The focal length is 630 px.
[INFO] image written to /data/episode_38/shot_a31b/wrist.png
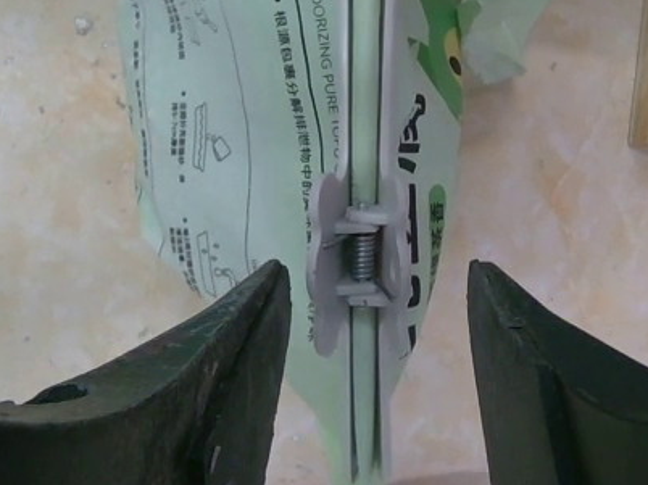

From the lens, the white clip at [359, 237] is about 15.8 cm away.
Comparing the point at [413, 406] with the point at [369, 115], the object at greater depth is the point at [413, 406].
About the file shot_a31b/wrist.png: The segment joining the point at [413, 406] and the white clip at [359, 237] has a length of 25.7 cm.
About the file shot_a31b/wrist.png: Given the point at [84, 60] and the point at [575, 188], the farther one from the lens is the point at [575, 188].
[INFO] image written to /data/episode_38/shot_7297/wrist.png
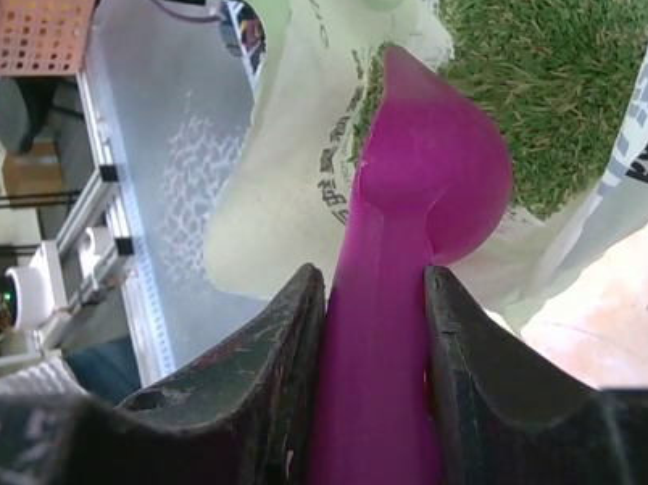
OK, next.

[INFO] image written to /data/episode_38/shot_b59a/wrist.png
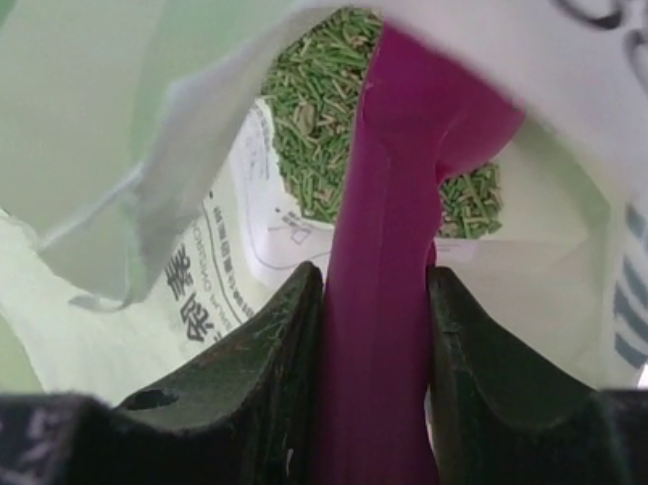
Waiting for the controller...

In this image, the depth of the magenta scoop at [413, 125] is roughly 14.7 cm.
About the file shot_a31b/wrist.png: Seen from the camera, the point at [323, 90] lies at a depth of 18.6 cm.
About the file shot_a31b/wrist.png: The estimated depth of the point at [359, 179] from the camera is 15.9 cm.
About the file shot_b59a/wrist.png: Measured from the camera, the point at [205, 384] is 8.5 cm away.
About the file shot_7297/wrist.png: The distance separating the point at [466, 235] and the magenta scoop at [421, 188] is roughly 2.0 cm.
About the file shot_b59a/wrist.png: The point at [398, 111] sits 14.8 cm from the camera.
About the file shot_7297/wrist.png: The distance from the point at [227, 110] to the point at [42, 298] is 60.5 cm.
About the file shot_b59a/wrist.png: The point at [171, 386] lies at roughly 8.5 cm from the camera.
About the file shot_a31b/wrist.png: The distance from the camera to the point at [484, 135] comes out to 37.8 cm.
